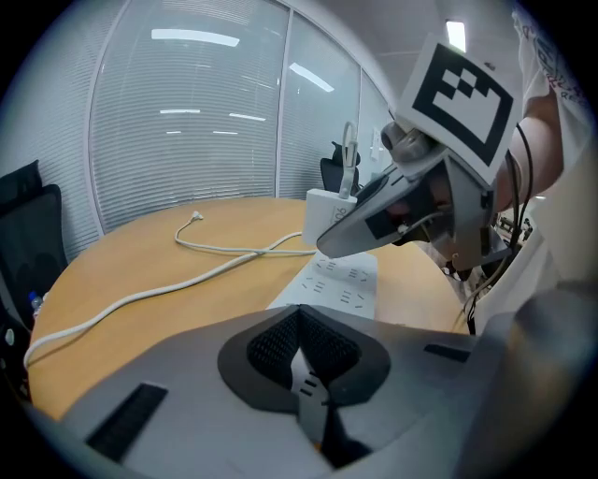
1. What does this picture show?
A wrist-view of a gripper over a wooden table with a white power strip and cable, while a second gripper bearing a black-and-white marker holds a white plug-in adapter near the strip.
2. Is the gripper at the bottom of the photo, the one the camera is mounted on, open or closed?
Partly open, around a white strip
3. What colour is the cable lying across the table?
The cable is white.
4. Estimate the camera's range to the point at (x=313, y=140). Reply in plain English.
It's 100.2 cm away.
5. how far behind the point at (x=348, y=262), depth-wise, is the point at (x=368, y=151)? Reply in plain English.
My estimate is 147.3 cm.
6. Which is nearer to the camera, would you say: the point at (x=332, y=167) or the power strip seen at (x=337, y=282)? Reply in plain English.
The power strip seen at (x=337, y=282) is closer to the camera.
